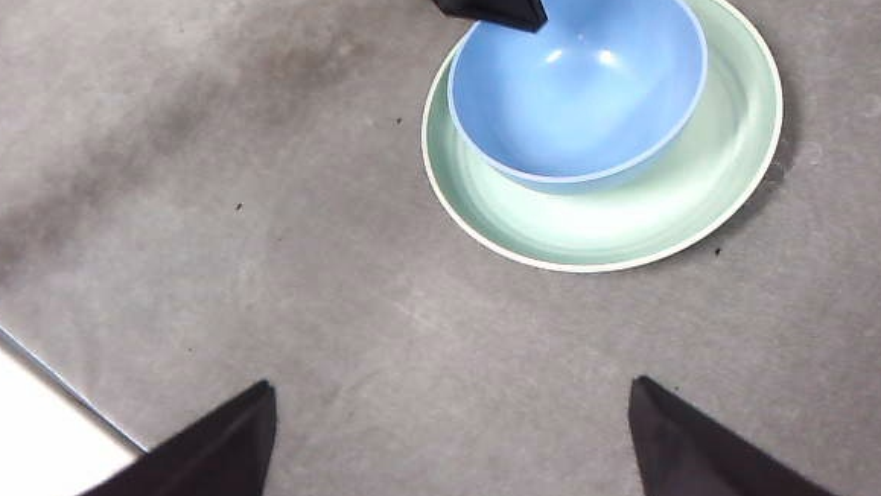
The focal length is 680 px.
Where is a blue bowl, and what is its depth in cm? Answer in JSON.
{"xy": [566, 105], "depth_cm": 42.7}
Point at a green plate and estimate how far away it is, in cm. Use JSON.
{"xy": [638, 222], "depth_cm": 38.2}
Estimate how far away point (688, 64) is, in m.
0.372
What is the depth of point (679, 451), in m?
0.099
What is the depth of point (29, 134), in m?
0.546
